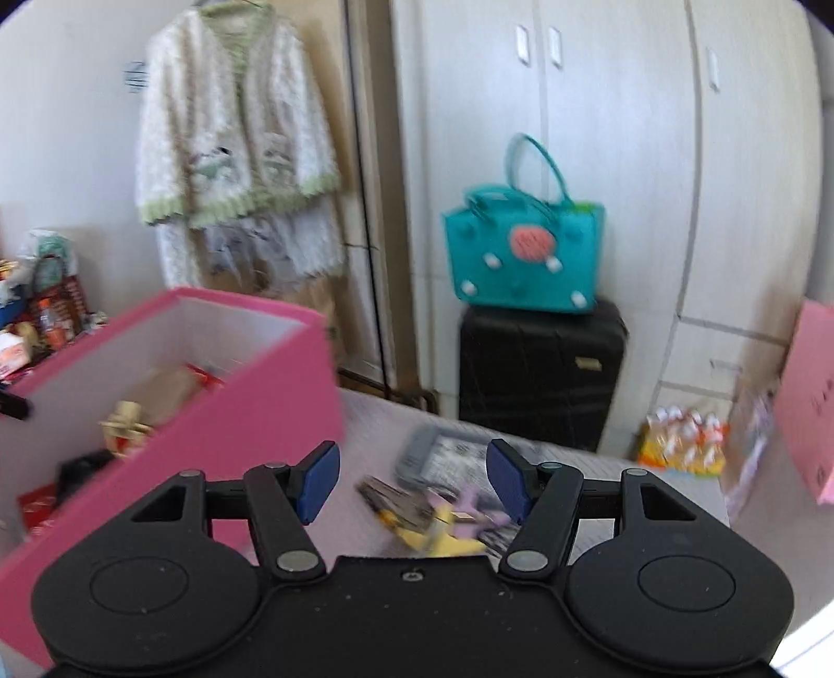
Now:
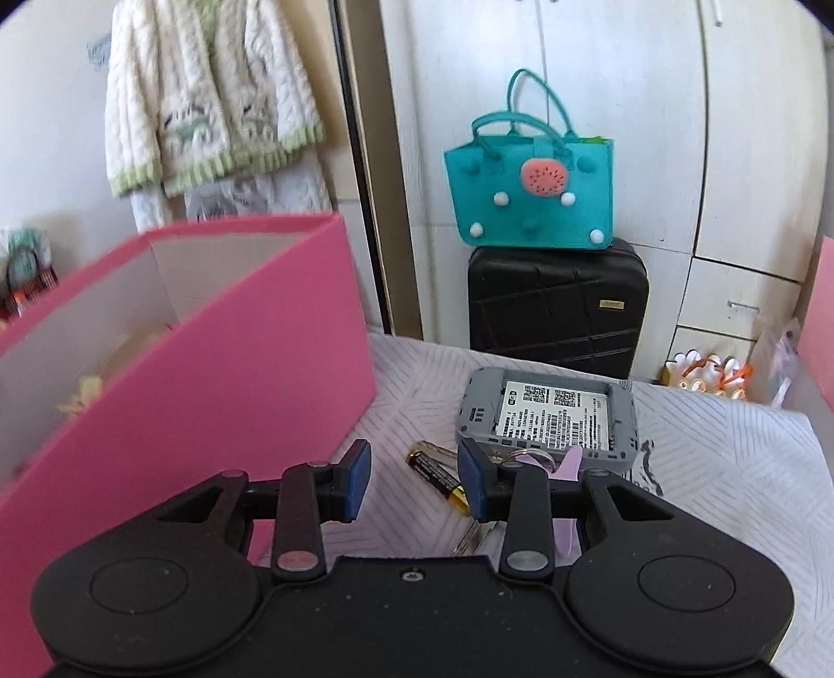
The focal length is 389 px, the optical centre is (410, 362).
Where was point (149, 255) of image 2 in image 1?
[177, 307]
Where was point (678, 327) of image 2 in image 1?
[660, 383]
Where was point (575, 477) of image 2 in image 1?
[471, 514]
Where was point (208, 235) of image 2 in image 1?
[227, 304]
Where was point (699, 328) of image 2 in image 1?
[681, 384]
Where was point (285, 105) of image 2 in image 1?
[305, 152]
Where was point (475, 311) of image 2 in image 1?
[463, 363]
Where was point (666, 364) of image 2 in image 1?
[647, 418]
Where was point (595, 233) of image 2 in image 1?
[577, 297]
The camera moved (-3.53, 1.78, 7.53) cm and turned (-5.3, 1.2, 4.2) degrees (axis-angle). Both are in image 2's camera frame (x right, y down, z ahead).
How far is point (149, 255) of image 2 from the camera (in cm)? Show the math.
Match in image 1: (177, 307)
Lens distortion: too large to triangulate
Estimated depth: about 25.6 cm
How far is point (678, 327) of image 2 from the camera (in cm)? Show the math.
Match in image 1: (660, 383)
Lens distortion: too large to triangulate
Estimated depth: about 82.1 cm
